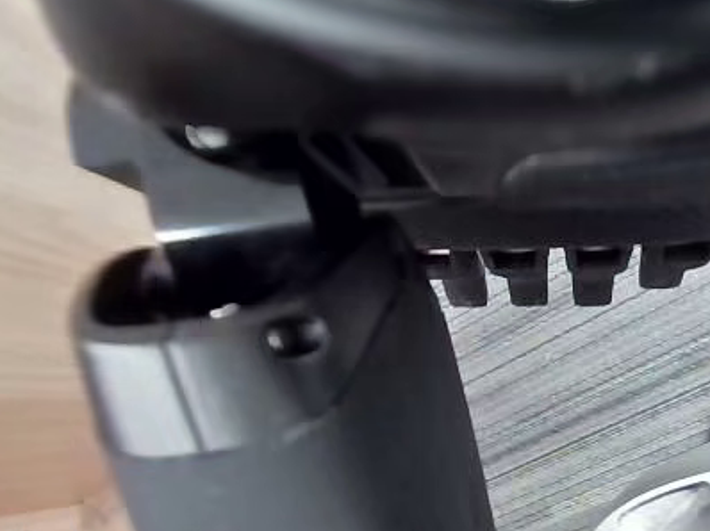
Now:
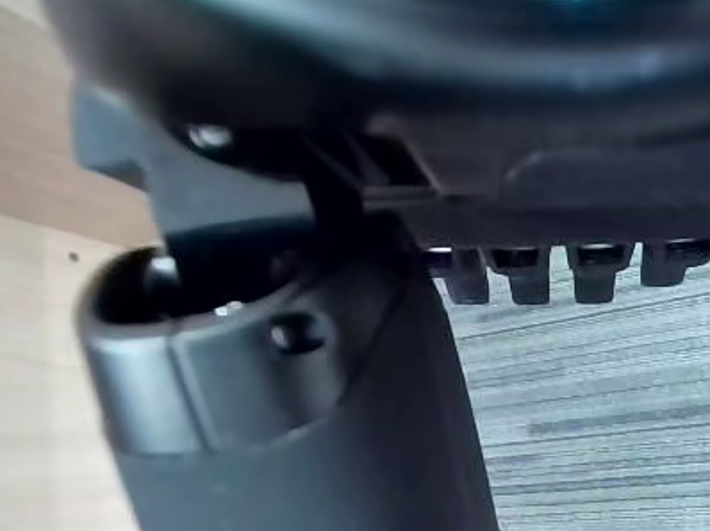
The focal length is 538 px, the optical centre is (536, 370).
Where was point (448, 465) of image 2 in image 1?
on the gripper
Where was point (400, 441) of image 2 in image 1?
on the gripper
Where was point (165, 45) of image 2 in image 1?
on the gripper
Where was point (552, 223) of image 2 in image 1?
on the gripper
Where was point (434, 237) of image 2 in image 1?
on the gripper
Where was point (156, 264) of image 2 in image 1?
on the gripper
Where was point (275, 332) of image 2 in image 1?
on the gripper
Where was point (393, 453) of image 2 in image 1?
on the gripper
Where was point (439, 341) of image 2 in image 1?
on the gripper
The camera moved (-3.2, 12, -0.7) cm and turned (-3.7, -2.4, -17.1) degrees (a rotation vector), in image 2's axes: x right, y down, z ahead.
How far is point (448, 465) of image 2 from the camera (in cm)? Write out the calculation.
Same point in image 1: it moves with the camera, so can't triangulate
Depth ≈ 7.0 cm
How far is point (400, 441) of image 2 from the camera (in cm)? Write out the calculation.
Same point in image 1: it moves with the camera, so can't triangulate
Depth ≈ 6.0 cm
